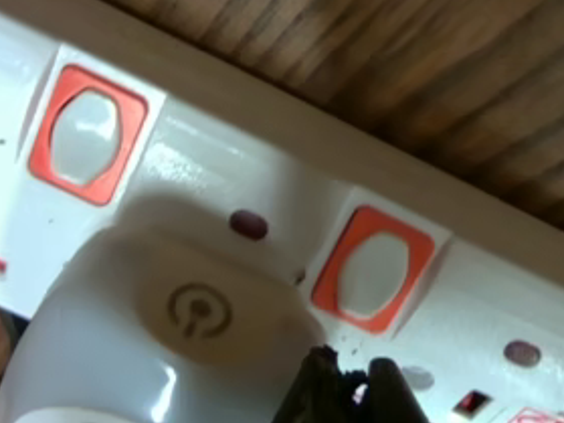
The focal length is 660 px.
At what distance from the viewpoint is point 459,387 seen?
0.124 meters

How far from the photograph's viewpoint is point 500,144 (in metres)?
0.118

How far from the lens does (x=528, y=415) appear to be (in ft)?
0.404

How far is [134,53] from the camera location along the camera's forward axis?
11.3cm

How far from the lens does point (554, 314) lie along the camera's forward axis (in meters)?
0.112

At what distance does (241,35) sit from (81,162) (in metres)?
0.035

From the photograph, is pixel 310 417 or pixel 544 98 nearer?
pixel 310 417

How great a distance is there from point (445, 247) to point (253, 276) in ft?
0.107

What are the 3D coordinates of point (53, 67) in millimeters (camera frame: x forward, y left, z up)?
(109, 36, 23)

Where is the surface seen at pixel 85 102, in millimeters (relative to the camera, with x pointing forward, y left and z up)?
(110, 32, 18)

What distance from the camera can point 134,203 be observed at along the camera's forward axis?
0.380ft

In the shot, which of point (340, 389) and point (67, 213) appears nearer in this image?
point (340, 389)

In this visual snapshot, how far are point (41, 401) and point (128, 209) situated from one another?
0.107 ft

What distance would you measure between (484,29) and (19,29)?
7.6cm

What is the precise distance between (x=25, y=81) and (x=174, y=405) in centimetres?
5.6

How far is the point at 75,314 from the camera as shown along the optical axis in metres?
0.097

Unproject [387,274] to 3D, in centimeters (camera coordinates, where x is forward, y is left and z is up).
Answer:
(11.4, -1.9, -1.1)

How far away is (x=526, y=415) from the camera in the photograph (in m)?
0.123

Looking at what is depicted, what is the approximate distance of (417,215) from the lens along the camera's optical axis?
111 millimetres

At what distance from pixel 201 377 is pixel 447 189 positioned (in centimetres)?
5.5
